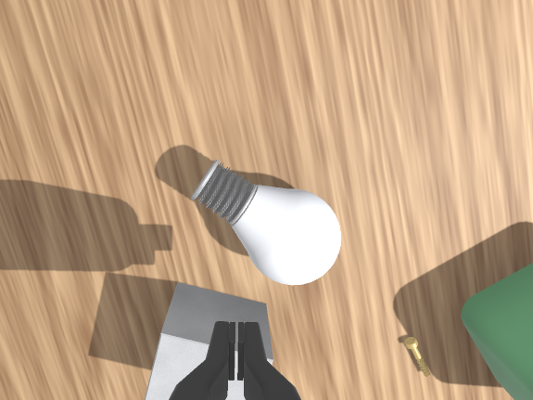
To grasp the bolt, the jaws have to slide right.
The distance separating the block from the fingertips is 0.036 m.
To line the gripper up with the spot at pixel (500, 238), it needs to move 0.158 m right.
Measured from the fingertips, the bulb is 0.056 m away.
